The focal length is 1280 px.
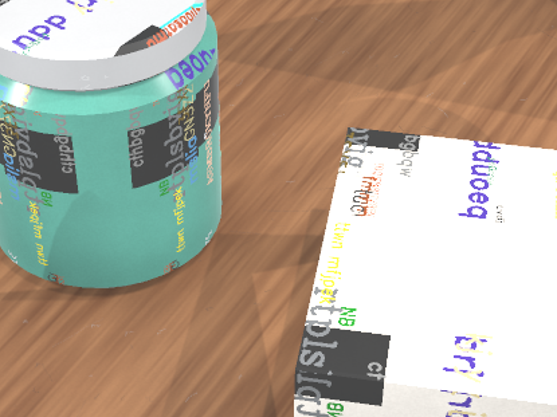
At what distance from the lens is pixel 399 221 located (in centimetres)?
40.9

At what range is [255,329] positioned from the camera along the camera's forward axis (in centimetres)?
44.4

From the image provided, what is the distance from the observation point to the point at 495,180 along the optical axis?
42.5 cm

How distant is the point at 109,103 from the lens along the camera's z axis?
1.319ft

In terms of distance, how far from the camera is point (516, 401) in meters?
0.354

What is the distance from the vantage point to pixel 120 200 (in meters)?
0.425

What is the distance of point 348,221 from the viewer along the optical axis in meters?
0.409

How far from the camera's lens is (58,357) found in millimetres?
433
